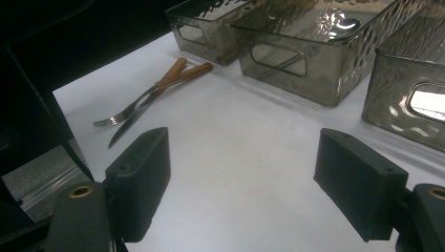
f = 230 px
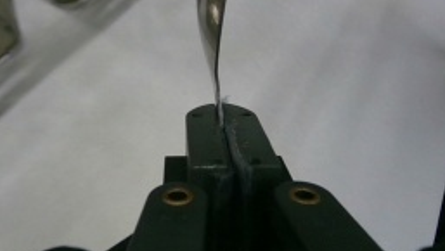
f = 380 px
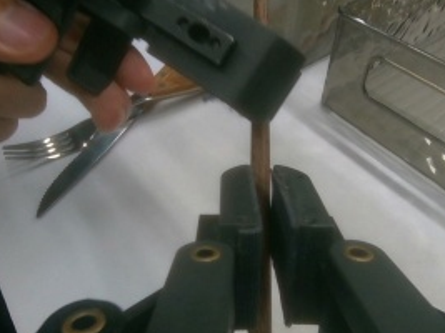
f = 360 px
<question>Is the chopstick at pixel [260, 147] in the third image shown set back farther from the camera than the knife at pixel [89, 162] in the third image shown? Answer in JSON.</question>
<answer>{"estimate": false}</answer>
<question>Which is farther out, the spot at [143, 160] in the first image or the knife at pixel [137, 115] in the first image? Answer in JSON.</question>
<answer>{"estimate": "knife at pixel [137, 115] in the first image"}</answer>
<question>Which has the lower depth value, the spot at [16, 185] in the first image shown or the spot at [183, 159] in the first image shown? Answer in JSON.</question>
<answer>{"estimate": "spot at [183, 159] in the first image shown"}</answer>
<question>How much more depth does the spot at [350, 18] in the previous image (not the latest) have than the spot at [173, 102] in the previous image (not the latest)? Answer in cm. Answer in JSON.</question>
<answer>{"estimate_cm": 7.4}</answer>
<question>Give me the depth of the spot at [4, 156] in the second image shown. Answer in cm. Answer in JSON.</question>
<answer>{"estimate_cm": 16.5}</answer>
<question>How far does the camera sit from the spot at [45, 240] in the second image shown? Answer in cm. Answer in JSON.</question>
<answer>{"estimate_cm": 15.5}</answer>
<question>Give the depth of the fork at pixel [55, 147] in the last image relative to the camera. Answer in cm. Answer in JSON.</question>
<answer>{"estimate_cm": 25.8}</answer>
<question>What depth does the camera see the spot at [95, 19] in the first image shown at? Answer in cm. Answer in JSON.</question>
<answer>{"estimate_cm": 97.9}</answer>
